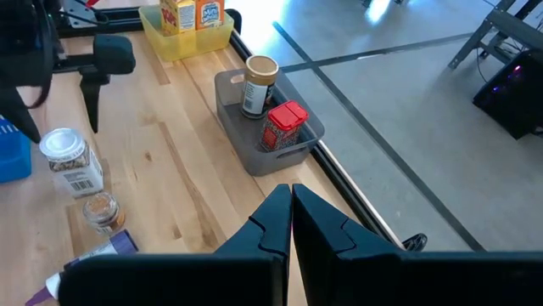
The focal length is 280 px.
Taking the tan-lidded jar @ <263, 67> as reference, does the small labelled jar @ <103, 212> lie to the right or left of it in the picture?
left
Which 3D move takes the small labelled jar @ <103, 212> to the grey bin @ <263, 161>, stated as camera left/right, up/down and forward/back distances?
19.9cm to the right, 5.9cm up, 10.2cm forward
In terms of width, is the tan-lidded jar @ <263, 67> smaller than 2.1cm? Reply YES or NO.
NO
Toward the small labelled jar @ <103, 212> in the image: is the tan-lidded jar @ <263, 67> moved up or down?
down
